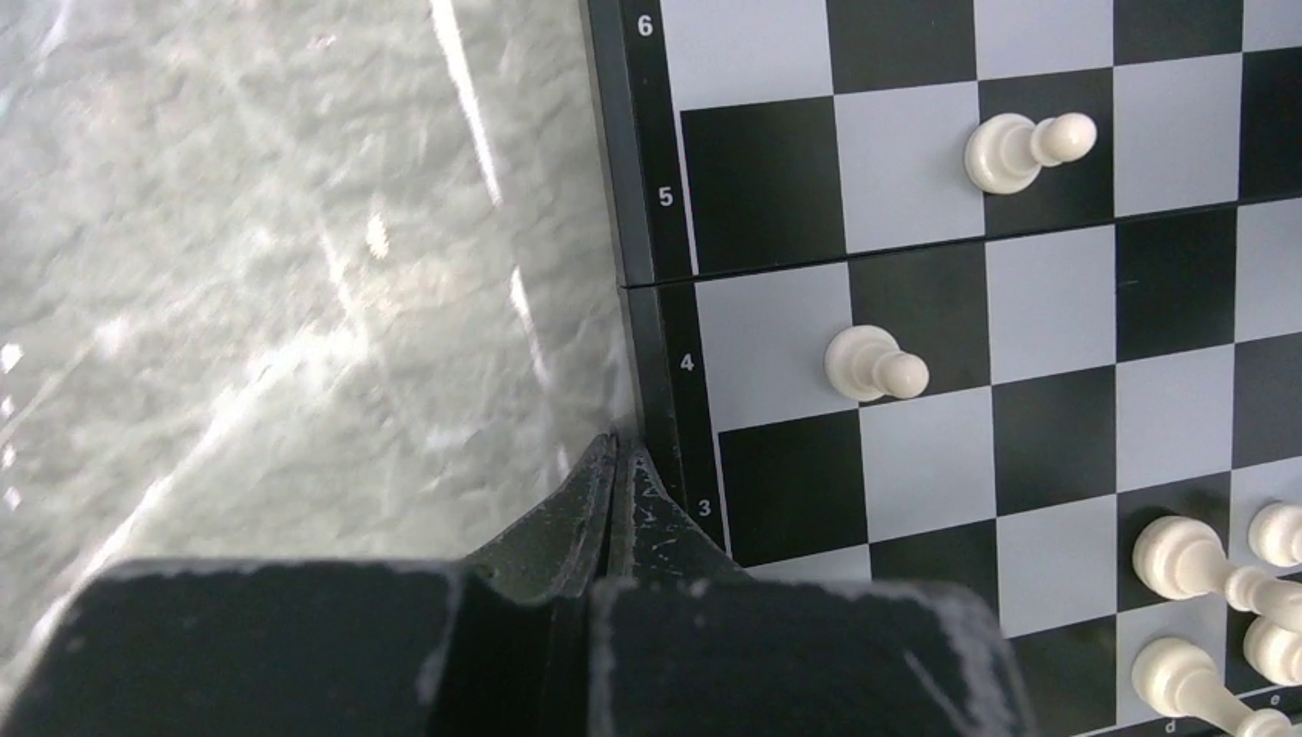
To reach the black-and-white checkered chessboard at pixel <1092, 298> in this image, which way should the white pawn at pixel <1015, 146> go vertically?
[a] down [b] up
[a] down
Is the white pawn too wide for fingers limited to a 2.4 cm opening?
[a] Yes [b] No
[b] No
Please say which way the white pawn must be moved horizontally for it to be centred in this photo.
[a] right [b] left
[b] left
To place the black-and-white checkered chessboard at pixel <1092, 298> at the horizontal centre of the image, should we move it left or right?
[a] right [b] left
[b] left
